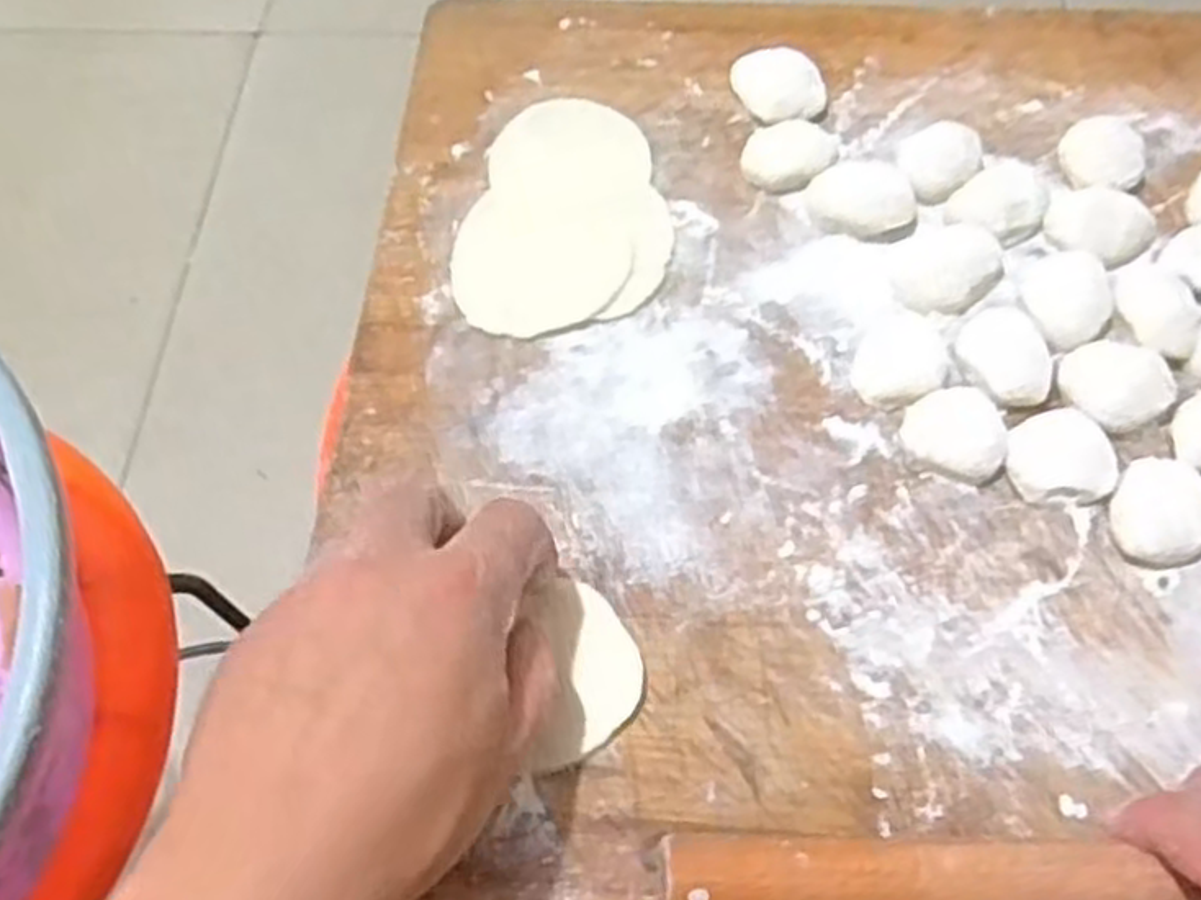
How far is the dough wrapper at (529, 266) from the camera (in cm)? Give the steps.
Edges: (448, 267), (631, 267)
True size ≈ 7.1 cm
Apparent size = 631 - 448 = 183 px
Focal length ≈ 1140 px
Distance = focal length × true size / apparent size = 1140 × 7.1 / 183 = 44.2 cm
